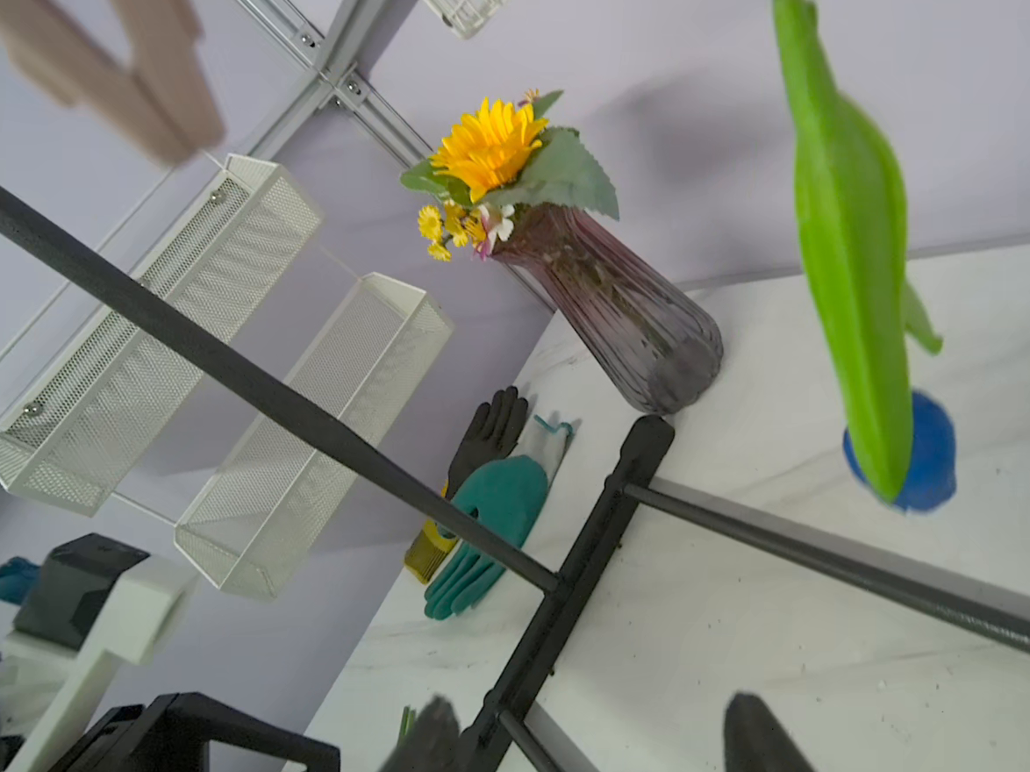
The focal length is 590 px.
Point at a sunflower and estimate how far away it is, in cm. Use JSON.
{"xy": [487, 147], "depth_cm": 35.9}
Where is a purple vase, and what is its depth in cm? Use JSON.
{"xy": [651, 337], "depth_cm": 48.9}
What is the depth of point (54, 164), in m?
0.561
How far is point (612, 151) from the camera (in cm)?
56.8
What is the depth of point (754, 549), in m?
0.392
